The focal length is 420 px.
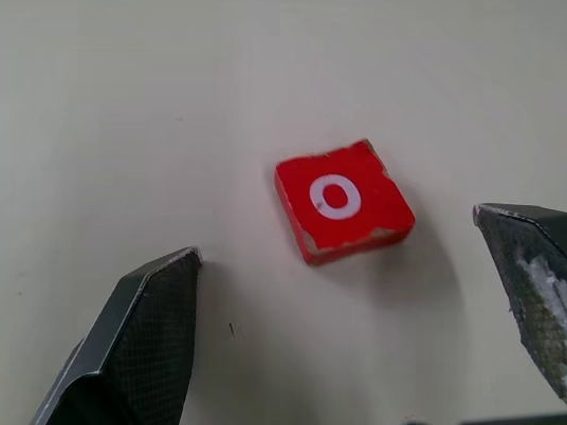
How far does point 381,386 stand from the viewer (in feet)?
0.32

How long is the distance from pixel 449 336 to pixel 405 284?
16 millimetres

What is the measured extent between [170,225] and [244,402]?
0.05 meters

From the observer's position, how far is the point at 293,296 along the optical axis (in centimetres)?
10.6

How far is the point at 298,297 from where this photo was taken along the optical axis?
10.6 centimetres

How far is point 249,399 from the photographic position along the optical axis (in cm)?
9.3

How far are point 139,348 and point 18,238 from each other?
0.06 m

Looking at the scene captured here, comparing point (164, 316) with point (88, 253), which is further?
point (88, 253)

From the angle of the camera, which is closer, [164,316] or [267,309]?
[164,316]

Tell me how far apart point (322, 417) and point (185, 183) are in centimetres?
7.0

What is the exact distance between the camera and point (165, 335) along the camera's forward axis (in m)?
0.08

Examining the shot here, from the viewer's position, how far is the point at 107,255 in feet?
0.35

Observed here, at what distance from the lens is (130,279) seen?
0.251 feet

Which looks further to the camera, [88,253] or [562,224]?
[88,253]

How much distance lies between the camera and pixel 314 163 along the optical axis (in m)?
0.12

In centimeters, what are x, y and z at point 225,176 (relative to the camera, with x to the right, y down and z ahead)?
(-1.7, -1.0, 12.0)

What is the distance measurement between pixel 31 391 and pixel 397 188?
102 mm

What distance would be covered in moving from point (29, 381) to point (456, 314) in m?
0.10

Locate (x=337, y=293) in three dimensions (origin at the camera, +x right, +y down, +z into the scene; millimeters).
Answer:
(14, 21, 107)

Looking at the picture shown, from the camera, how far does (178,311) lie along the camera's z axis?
8.4 centimetres

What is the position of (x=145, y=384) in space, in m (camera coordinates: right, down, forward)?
(-0.023, 0.029, 0.069)
